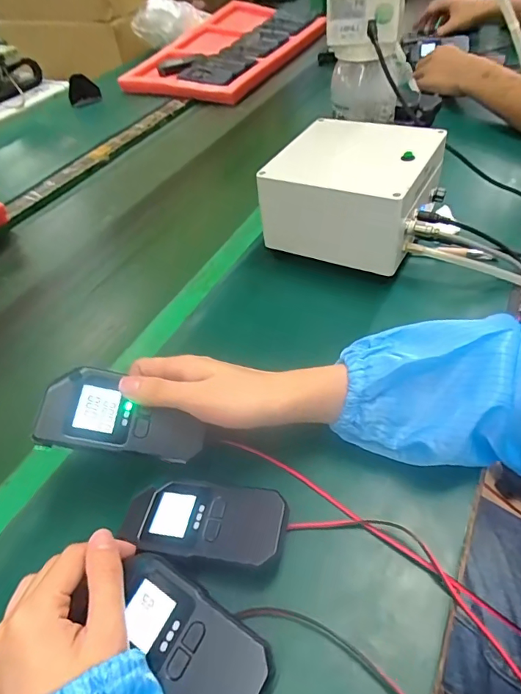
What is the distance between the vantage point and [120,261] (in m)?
0.637

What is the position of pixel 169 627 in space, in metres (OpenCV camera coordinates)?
(-0.054, 0.166, 0.269)

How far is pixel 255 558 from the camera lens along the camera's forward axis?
0.289 metres

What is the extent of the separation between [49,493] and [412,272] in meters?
0.421

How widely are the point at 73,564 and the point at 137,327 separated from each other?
1.257ft

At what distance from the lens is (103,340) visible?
0.579 metres

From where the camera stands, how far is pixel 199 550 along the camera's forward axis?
30.1 centimetres

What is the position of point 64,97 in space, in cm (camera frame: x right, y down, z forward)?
(-43.9, -55.8, 101.5)

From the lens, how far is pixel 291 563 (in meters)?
0.314

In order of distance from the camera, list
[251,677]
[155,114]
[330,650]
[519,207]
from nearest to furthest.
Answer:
1. [251,677]
2. [330,650]
3. [519,207]
4. [155,114]

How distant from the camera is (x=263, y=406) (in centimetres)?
32.8

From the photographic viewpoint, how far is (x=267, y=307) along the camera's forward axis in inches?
19.84

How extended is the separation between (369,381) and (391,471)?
0.085m

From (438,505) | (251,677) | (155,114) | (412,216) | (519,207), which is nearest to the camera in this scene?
(251,677)

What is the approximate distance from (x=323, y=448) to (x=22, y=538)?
23.8 centimetres

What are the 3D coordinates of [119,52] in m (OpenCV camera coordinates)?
(-0.364, -0.763, 1.175)

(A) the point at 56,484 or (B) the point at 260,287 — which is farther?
(B) the point at 260,287

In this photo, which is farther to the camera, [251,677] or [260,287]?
[260,287]

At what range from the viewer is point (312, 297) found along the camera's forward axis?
1.658 ft

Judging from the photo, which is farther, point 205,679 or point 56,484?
point 56,484

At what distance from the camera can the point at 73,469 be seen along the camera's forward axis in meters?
0.363

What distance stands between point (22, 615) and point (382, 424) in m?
0.250

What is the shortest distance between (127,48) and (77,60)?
0.159 metres
